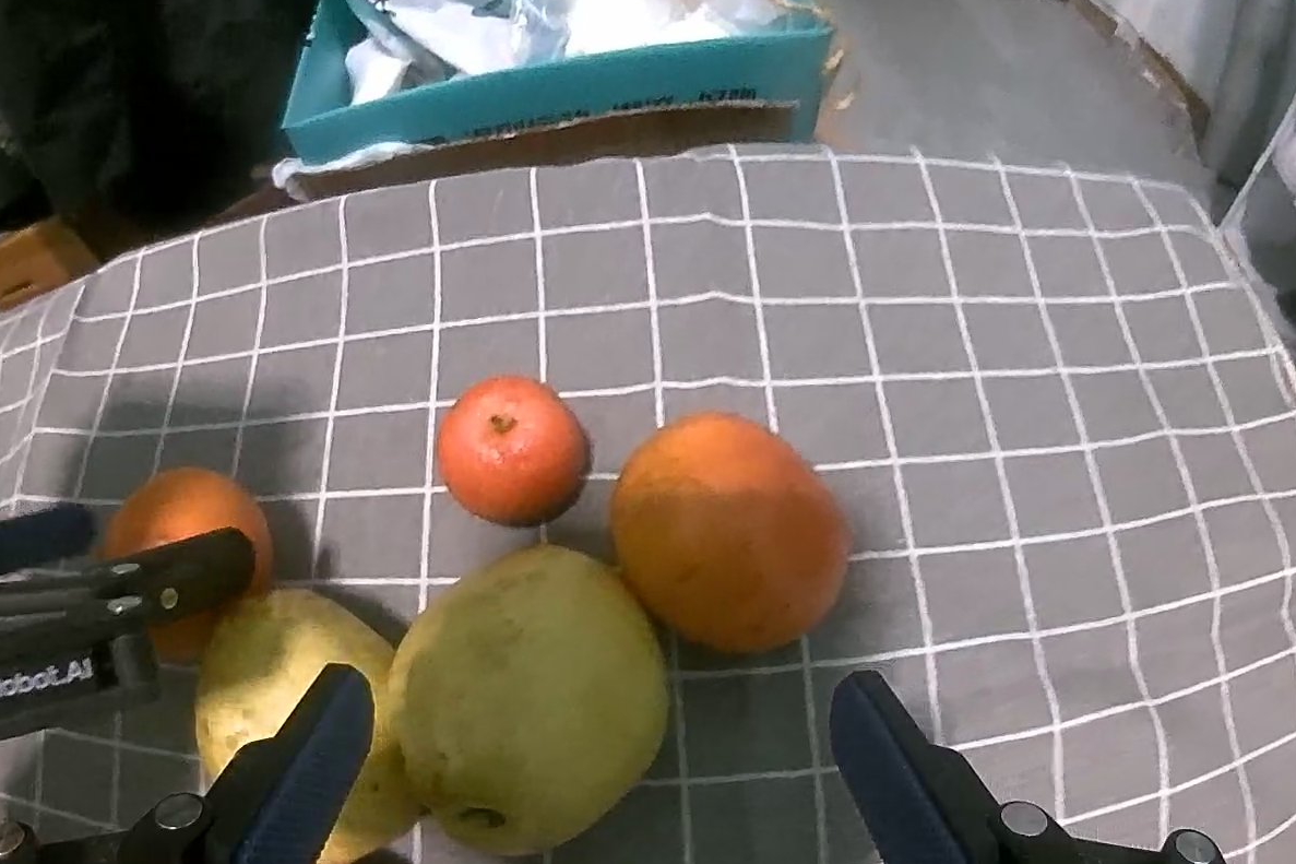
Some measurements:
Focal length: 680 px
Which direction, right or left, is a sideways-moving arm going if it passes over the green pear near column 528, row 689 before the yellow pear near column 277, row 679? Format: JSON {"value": "left"}
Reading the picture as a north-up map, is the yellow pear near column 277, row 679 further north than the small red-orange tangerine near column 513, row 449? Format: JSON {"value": "no"}
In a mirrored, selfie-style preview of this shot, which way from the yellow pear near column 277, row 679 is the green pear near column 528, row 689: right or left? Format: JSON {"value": "left"}
